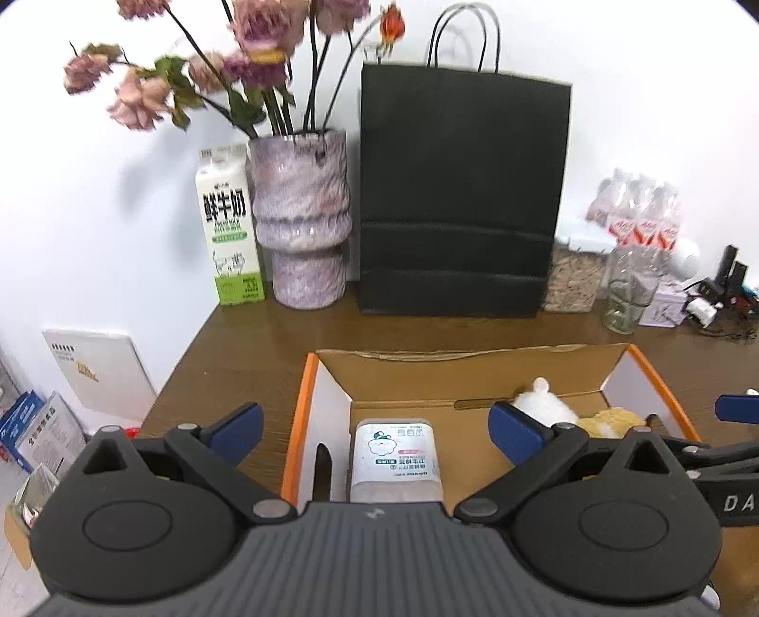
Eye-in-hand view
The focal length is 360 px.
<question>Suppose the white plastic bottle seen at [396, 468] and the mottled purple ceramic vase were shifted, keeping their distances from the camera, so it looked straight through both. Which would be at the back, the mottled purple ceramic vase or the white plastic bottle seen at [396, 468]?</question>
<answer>the mottled purple ceramic vase</answer>
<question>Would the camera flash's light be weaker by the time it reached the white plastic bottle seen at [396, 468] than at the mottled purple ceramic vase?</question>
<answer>no</answer>
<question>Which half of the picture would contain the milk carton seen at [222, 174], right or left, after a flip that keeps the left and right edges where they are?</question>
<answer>left</answer>
